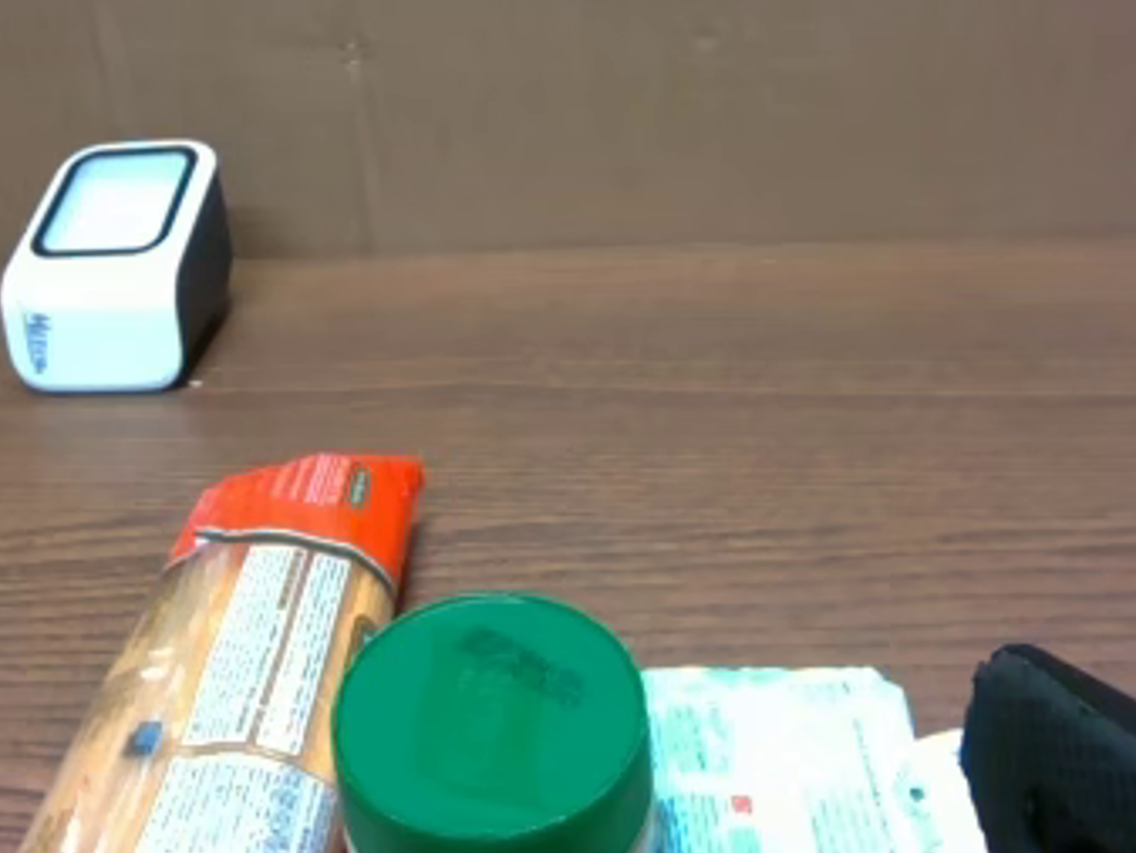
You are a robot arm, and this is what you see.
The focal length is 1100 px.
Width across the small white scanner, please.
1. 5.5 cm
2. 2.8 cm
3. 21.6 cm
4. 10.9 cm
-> 4
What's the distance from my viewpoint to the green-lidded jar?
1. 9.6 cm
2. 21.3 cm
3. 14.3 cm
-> 2
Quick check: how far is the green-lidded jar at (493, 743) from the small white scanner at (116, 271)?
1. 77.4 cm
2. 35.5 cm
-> 2
